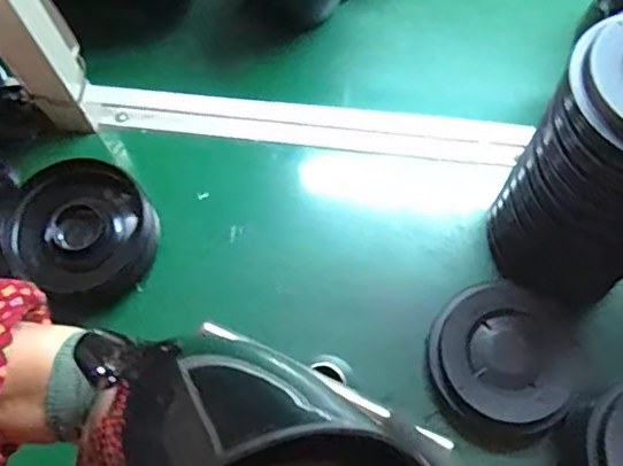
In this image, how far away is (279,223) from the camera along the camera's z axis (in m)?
0.580

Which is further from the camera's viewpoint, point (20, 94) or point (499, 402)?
point (20, 94)

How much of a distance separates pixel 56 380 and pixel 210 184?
0.267 metres

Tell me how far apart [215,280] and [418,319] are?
7.03 inches

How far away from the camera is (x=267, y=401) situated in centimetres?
32.1

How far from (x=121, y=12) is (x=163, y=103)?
0.526 ft

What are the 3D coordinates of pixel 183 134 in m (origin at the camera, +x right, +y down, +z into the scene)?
(-0.125, -0.096, 0.624)

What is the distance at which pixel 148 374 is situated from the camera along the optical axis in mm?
321

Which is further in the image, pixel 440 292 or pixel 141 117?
pixel 141 117

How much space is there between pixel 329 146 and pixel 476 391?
0.849 feet

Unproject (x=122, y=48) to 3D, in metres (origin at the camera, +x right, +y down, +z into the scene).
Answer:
(-0.218, -0.212, 0.735)

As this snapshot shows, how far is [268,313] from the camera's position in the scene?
0.542 meters

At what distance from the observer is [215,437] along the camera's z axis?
1.041ft

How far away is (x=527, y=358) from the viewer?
0.514 m

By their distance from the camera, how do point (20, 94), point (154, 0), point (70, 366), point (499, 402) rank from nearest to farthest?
point (70, 366), point (499, 402), point (20, 94), point (154, 0)

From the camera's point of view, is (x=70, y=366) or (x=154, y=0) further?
(x=154, y=0)

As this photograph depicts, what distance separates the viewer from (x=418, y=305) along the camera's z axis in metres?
0.543

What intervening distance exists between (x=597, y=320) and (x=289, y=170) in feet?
0.995

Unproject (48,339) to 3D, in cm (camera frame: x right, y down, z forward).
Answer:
(-15.7, 6.4, 38.2)

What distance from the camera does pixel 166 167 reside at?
1.997 ft

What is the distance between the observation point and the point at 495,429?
505mm

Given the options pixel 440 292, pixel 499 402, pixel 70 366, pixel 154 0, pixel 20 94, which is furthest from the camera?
pixel 154 0

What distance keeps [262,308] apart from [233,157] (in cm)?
15.4
